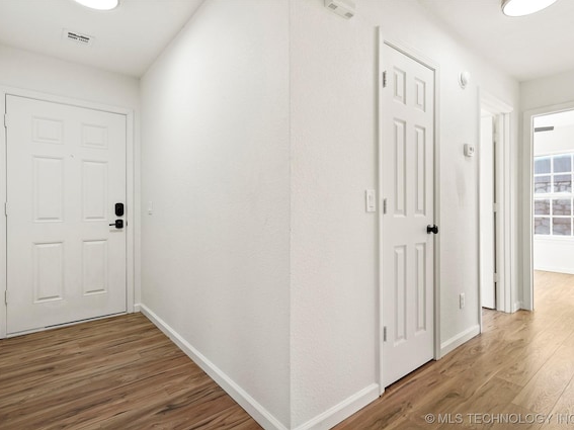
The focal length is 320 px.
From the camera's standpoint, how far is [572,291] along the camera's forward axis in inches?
166

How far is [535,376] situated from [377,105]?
201cm

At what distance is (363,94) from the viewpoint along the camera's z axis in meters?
1.77

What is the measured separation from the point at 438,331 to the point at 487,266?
1607 millimetres

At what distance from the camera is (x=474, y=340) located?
105 inches

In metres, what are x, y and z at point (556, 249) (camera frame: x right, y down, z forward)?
(4.74, 0.61, 5.62)

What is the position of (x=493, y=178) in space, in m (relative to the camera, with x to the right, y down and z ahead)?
(2.21, -0.39, 3.42)

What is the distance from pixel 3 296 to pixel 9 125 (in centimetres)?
147

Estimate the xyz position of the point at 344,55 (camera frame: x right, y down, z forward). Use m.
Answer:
(0.30, -0.83, 1.66)

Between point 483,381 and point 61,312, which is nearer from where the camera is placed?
point 483,381

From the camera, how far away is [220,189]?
1992mm

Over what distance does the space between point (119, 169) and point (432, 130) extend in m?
2.95

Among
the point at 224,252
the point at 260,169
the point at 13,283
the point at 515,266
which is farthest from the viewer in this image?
the point at 515,266

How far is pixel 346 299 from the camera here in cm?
168

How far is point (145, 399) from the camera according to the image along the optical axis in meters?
1.87

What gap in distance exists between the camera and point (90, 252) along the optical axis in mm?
3149

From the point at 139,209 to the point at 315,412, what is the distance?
2.74 metres

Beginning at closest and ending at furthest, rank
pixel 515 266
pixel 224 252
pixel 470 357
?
pixel 224 252 → pixel 470 357 → pixel 515 266

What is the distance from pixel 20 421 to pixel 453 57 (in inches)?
145

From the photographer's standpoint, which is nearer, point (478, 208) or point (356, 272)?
point (356, 272)

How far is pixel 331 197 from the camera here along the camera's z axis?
161 centimetres

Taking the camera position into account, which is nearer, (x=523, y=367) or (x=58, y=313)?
(x=523, y=367)

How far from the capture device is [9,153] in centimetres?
276
